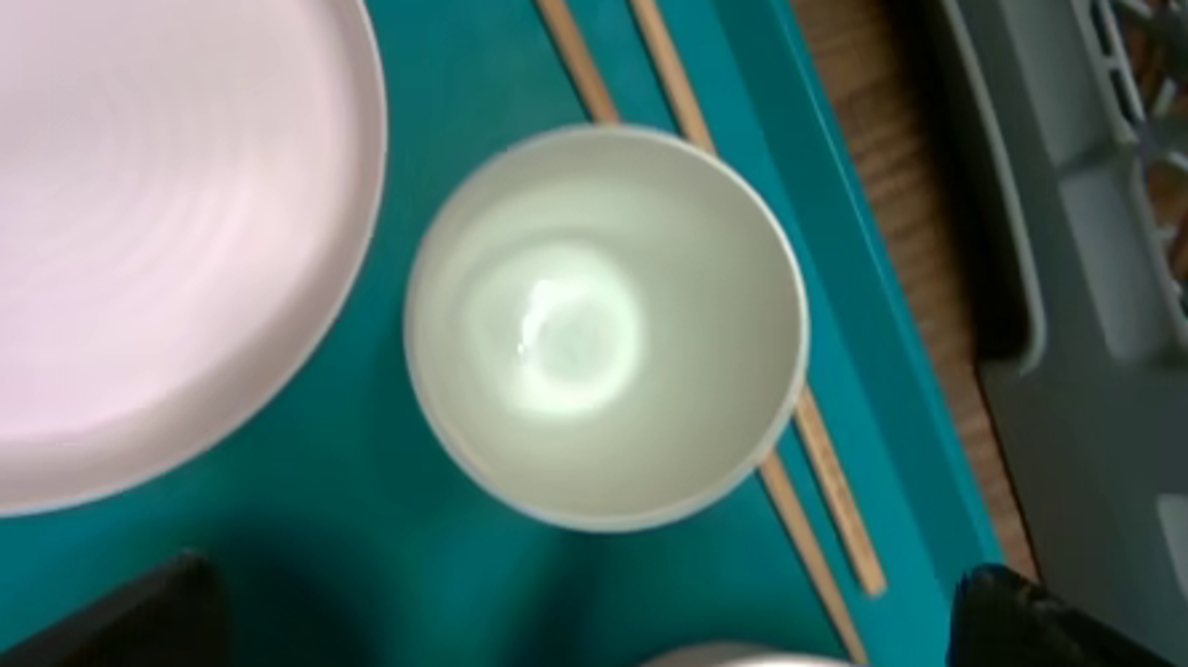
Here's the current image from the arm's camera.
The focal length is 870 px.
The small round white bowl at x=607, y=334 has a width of 77 mm.
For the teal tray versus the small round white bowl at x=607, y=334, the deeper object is the teal tray.
